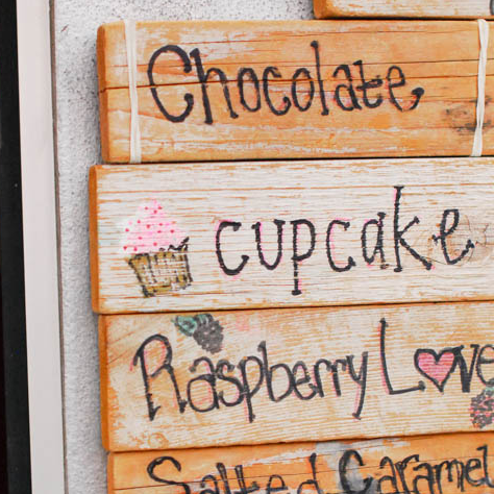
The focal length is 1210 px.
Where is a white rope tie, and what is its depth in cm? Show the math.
Pixel: (133, 94)
Endpoints: (130, 163), (133, 22)
Size in pixels = sqrt((133 - 130)^2 + (163 - 22)^2) = 141 px
True size ≈ 9.2 cm
Depth = focal length * true size / size in pixels = 1210 * 9.2 / 141 = 79.0 cm
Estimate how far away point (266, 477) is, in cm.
81.9
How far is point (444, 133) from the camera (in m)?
0.822
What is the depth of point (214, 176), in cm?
80.0
